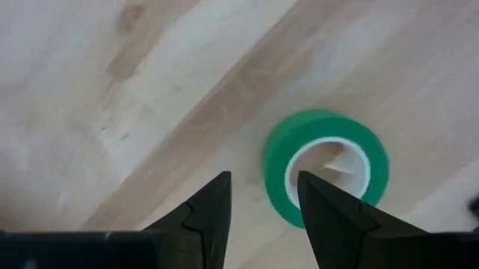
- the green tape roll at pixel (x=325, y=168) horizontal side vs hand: right
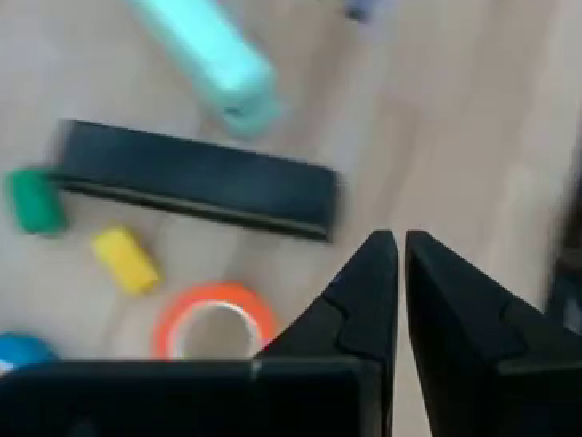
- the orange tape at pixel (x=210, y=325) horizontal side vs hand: left
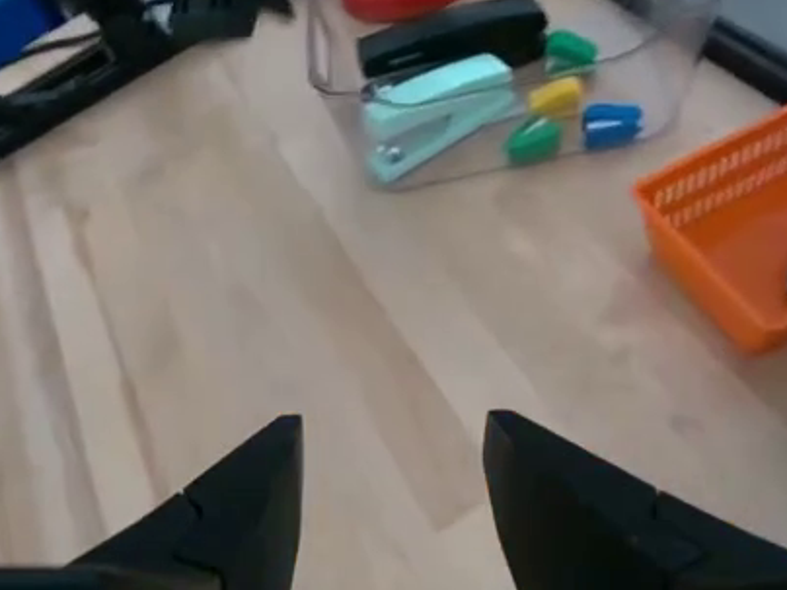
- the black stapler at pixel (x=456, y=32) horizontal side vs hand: right
